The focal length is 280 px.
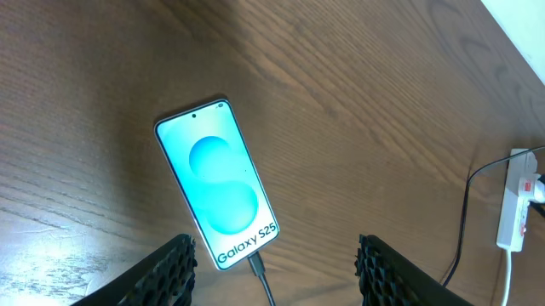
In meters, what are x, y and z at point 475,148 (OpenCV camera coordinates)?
(0.368, -0.010, 0.502)

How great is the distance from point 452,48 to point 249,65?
1.261ft

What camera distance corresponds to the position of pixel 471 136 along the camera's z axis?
49.3 cm

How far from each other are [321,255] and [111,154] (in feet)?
0.786

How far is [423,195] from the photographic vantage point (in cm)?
41.9

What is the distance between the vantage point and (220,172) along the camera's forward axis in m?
0.247

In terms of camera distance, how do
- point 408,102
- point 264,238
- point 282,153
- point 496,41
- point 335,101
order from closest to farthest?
point 264,238, point 282,153, point 335,101, point 408,102, point 496,41

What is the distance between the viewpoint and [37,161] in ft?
0.624

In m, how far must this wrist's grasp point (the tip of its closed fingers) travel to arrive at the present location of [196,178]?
0.157

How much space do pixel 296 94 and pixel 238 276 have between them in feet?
0.641

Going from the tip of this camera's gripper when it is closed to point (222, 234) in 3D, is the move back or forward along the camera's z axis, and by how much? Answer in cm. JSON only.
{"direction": "forward", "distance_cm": 15.4}

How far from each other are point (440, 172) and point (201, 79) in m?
0.397

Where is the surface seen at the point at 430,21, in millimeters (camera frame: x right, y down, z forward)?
(241, -205, 425)

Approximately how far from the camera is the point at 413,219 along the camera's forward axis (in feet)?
1.332

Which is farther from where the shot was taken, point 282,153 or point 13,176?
point 282,153

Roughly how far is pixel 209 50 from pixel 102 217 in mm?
165

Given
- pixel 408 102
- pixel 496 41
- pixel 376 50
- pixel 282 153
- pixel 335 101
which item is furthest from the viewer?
pixel 496 41

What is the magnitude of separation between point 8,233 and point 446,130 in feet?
1.773

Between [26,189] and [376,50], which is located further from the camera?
[376,50]

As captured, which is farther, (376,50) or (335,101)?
(376,50)

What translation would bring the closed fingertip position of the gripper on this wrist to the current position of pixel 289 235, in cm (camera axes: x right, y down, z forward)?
(1.7, 5.4, 20.2)

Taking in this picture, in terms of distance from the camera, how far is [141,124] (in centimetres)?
22.3

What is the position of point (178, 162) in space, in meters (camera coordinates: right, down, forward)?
(-0.080, 0.008, 0.230)

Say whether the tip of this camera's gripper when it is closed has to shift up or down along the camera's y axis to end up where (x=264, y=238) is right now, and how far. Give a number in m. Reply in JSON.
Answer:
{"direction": "down", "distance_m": 0.049}

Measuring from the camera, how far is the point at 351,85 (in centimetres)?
34.1

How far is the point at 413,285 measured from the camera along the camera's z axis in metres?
0.062

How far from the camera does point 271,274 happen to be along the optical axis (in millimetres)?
286
